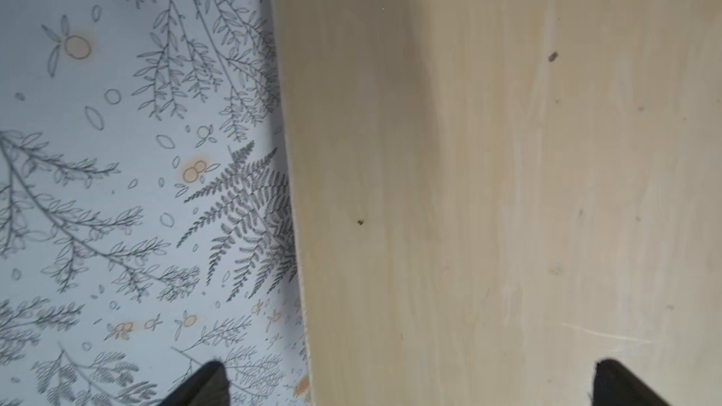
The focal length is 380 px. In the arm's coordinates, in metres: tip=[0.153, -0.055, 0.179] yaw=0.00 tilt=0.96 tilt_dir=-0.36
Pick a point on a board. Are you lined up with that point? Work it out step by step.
Board: pixel (608, 61)
Where the gripper would land if lowered straight down: (114, 123)
Error right in the picture: about 0.126 m
Error up in the picture: about 0.027 m
Picture right, in the arm's axes = (cos(yaw), sin(yaw)) = (cos(0.00), sin(0.00)) = (1.000, 0.000)
Picture up, in the arm's axes = (-sin(yaw), cos(yaw)) = (0.000, 1.000)
Move = error right * picture right + error up * picture up = 0.126 * (1.000, 0.000) + 0.027 * (0.000, 1.000) = (0.126, 0.027) m
New position = tip + move = (0.153, -0.055) + (0.126, 0.027) = (0.279, -0.028) m
Length of the move = sqrt(0.126^2 + 0.027^2) = 0.129 m
Lined up (within 0.02 m)? 0.129 >= 0.02, so no
